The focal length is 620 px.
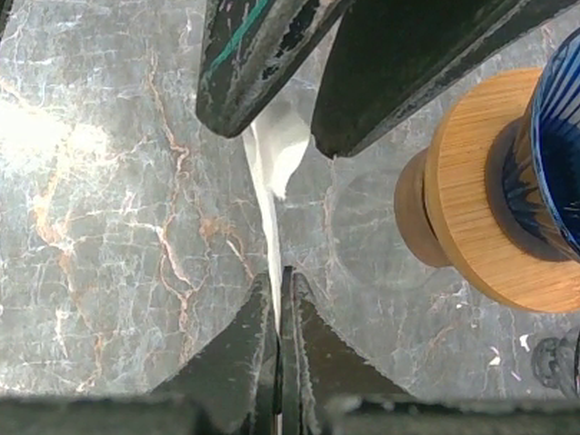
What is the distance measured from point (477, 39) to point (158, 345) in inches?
10.88

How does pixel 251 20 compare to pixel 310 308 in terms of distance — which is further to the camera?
pixel 310 308

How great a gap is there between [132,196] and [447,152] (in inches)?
7.23

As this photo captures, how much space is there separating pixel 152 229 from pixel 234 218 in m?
0.05

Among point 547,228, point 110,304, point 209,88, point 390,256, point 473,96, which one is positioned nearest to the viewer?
point 209,88

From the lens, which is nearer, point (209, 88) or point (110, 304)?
point (209, 88)

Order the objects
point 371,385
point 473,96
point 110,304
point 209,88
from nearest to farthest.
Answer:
point 371,385, point 209,88, point 473,96, point 110,304

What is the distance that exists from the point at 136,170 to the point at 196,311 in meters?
0.09

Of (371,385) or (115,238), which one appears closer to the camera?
(371,385)

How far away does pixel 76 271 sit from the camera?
1.084ft

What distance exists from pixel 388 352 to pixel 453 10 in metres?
0.30

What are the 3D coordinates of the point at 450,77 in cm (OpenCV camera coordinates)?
(2.8, -2.4, 10.8)

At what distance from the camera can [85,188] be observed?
33.8 cm

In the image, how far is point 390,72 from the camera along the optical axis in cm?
11.3

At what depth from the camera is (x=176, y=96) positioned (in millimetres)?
360

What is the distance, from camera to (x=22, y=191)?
329mm

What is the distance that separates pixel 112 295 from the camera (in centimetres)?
33.3

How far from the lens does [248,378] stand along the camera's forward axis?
8.3 cm

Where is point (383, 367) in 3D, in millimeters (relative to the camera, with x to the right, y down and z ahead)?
(56, 90, 370)

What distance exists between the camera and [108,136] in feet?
1.14

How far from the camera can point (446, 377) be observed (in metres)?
0.38

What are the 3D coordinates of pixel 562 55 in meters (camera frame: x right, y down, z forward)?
(0.086, -0.051, 0.195)

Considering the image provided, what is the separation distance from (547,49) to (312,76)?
181 millimetres
